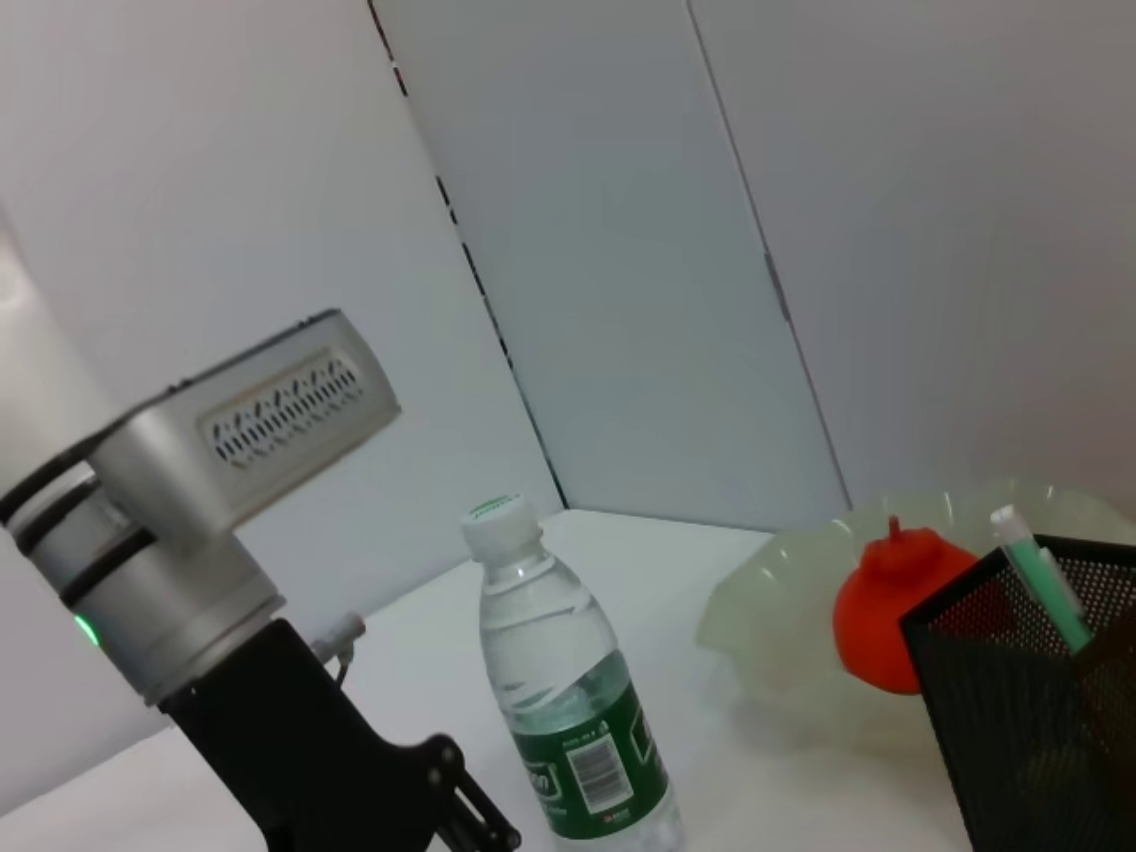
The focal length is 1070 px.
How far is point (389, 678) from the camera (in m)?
0.82
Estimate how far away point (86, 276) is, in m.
0.87
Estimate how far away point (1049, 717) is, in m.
0.35
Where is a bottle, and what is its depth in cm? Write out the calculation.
Location: (565, 687)
Endpoints: (499, 708), (625, 661)
Size in pixels = sqrt((625 - 499)^2 + (708 - 661)^2) = 134 px
True size ≈ 6.0 cm
Distance from the camera = focal length * true size / size in pixels = 1070 * 6.0 / 134 = 47.9 cm
